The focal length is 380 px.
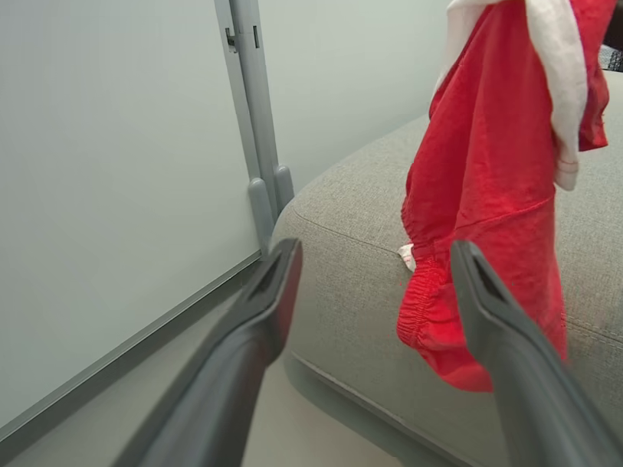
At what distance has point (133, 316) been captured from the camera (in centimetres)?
65.8

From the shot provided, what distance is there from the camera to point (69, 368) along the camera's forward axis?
1.967 feet

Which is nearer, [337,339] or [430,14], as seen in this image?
[337,339]

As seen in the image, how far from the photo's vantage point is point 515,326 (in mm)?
72

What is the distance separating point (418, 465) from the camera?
50.1 centimetres

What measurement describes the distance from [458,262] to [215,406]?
0.066 meters

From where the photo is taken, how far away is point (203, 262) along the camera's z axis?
2.408ft

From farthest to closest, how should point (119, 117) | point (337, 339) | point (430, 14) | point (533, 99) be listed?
point (430, 14) > point (119, 117) > point (337, 339) > point (533, 99)

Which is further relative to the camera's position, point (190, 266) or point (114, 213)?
point (190, 266)

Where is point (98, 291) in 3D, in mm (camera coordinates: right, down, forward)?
(-314, 86, 597)

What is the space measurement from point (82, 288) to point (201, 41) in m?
0.409

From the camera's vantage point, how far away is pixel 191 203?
673mm

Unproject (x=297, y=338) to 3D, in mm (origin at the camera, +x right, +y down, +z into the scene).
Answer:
(-17, 143, 514)

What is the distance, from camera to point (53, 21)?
1.480 ft

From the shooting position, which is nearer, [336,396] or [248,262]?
[336,396]

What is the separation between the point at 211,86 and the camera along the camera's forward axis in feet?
2.078

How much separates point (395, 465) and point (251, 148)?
589 mm

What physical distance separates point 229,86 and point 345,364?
19.51 inches

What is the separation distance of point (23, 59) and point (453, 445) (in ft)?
2.127

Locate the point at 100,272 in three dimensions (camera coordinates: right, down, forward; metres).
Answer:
(-0.309, 0.058, 0.591)

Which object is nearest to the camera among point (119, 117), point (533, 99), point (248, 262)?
point (533, 99)

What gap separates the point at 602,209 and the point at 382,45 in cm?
78.0

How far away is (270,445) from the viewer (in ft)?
1.815
